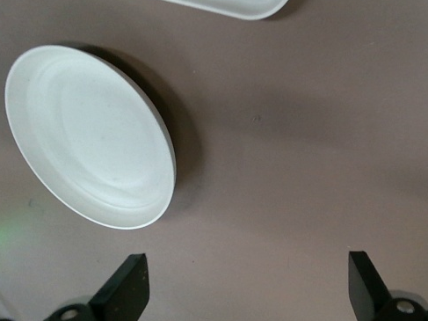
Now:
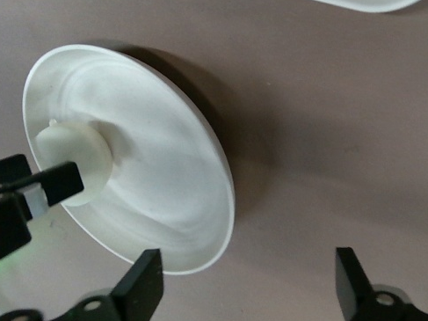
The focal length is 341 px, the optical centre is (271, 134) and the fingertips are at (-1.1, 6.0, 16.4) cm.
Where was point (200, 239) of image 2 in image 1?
[153, 199]
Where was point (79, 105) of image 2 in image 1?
[52, 95]
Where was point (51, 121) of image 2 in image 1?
[29, 109]
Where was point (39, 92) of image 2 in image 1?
[19, 86]
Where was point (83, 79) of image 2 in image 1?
[54, 74]
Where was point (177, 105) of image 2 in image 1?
[129, 92]
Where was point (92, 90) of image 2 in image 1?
[62, 82]
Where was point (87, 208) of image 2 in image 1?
[61, 182]
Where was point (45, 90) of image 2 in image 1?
[23, 84]
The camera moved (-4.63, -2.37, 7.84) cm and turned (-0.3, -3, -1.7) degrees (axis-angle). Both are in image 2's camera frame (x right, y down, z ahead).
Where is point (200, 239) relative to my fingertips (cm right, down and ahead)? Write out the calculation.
In image 1: (153, 199)
Lens distortion: small
With the camera's turn undone = (153, 199) rotated by (0.3, 3, 1.7) degrees = (171, 193)
Parallax in y = 193 - 239 = -46 px
Pixels from centre = 193 - 134 = 59 px
Depth = (focal length × move down - pixels from centre × move ahead) / parallax = (341 × (-2.37) - 59 × 7.84) / (-46) = (-808.17 - 462.56) / (-46) = -1270.73 / (-46) = 27.6 cm
Right of the camera = (x - centre x) × depth / focal length = (200 - 271) × 27.6 / 341 = -5.7 cm
Down from the camera = (y - centre y) × depth / focal length = (239 - 134) × 27.6 / 341 = 8.5 cm
Offset = (right, down, depth) - fingertips = (-5.7, 8.5, 27.6) - (-1.1, 6.0, 16.4) = (-4.6, 2.5, 11.2) cm
Would the fingertips close on that exact spot? no
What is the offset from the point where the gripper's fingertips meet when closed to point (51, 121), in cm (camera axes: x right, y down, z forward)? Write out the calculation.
In image 1: (29, 109)
Lens distortion: small
With the camera's turn undone = (29, 109) rotated by (0.3, 3, 1.7) degrees = (56, 101)
Parallax in y = 101 - 121 = -20 px
Pixels from centre = 101 - 134 = -33 px
Depth = (focal length × move down - pixels from centre × move ahead) / parallax = (341 × (-2.37) - (-33) × 7.84) / (-20) = (-808.17 - (-258.72)) / (-20) = -549.45 / (-20) = 27.5 cm
Right of the camera = (x - centre x) × depth / focal length = (51 - 271) × 27.5 / 341 = -17.7 cm
Down from the camera = (y - centre y) × depth / focal length = (121 - 134) × 27.5 / 341 = -1.0 cm
Offset = (right, down, depth) - fingertips = (-17.7, -1.0, 27.5) - (-1.1, 6.0, 16.4) = (-16.6, -7.0, 11.1) cm
Would the fingertips close on that exact spot? no
